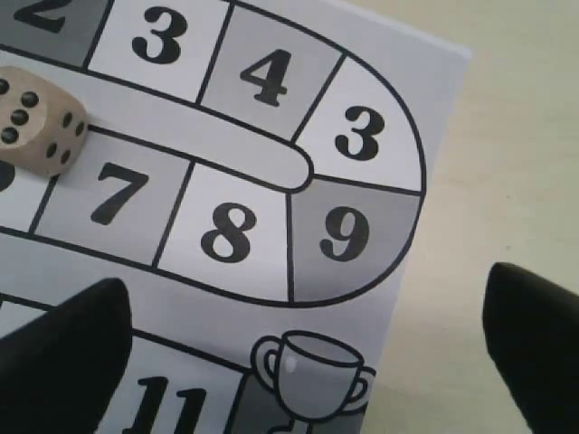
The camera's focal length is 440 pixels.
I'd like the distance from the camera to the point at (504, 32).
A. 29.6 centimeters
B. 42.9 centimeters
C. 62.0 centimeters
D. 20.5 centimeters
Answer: D.
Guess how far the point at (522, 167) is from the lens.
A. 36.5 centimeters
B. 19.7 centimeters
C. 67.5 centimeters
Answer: B.
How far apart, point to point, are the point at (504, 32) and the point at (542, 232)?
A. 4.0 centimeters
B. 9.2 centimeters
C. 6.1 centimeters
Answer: B.
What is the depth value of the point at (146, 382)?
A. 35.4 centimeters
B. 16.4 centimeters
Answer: B.
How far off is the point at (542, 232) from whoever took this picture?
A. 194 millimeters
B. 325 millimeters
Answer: A.
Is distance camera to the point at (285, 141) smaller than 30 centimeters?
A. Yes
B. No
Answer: A.
